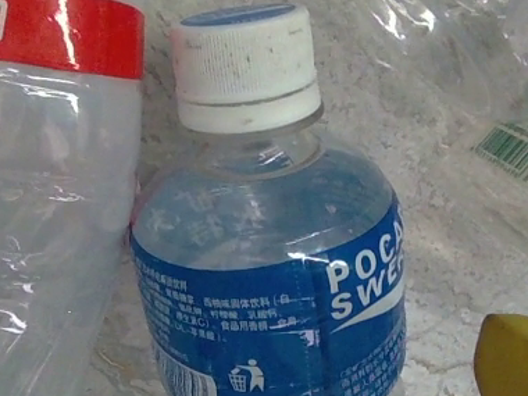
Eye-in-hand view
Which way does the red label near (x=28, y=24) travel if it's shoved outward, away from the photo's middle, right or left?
left
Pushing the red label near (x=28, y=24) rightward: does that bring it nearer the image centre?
yes
